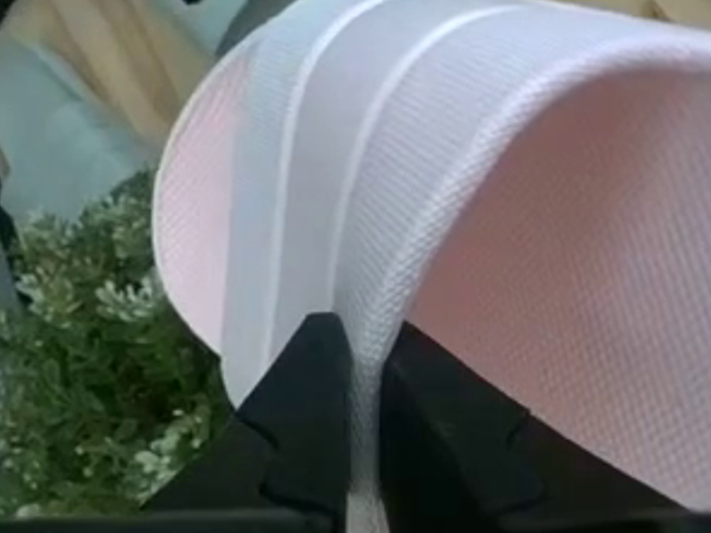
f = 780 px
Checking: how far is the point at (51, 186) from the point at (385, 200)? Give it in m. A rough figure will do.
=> 0.45
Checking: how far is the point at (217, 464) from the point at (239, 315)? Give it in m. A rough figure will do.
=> 0.08
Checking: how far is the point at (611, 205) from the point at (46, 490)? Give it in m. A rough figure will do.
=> 0.22
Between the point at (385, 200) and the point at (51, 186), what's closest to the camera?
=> point at (385, 200)
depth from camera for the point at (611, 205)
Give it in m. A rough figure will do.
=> 0.14
